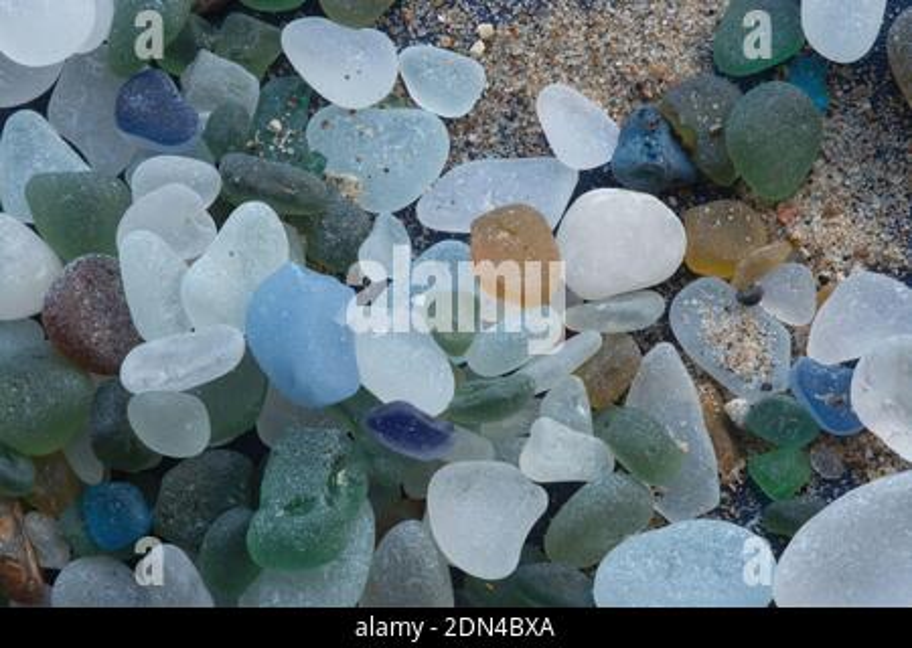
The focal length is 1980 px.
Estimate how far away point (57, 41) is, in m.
0.324
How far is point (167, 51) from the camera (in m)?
0.332
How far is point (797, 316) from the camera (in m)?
0.328
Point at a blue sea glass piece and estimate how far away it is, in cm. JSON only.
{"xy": [305, 337], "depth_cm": 30.1}
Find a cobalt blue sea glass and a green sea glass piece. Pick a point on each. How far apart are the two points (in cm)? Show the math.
Cobalt blue sea glass: at (410, 432), depth ~ 30.3 cm
Green sea glass piece: at (307, 501), depth ~ 29.7 cm
Gap in the image plane ~ 1.8 cm
Depth gap = 30.3 - 29.7 = 0.6 cm
Distance = sqrt(gap in the image plane**2 + depth gap**2) = sqrt(1.8**2 + 0.6**2) = 1.9 cm
